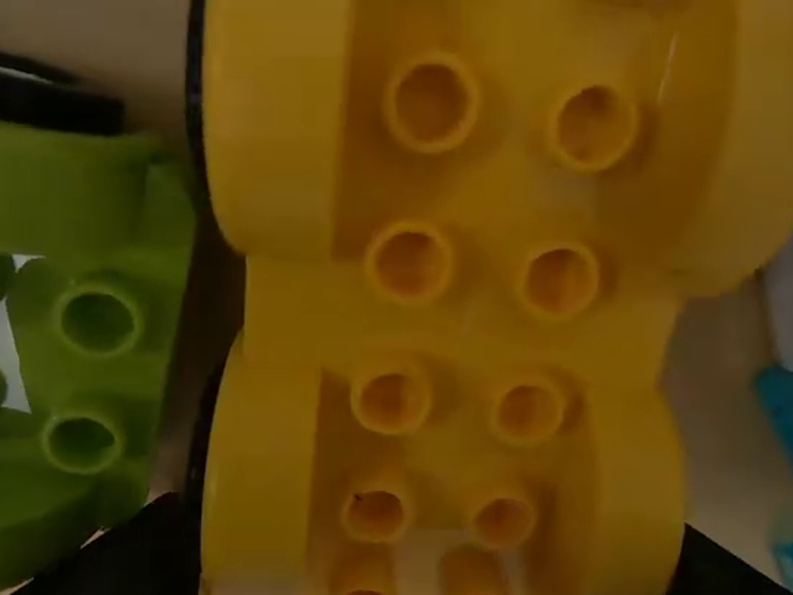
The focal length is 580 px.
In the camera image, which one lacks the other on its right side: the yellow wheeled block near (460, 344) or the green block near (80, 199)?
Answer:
the yellow wheeled block
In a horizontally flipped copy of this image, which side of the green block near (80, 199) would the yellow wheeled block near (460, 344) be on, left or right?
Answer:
left
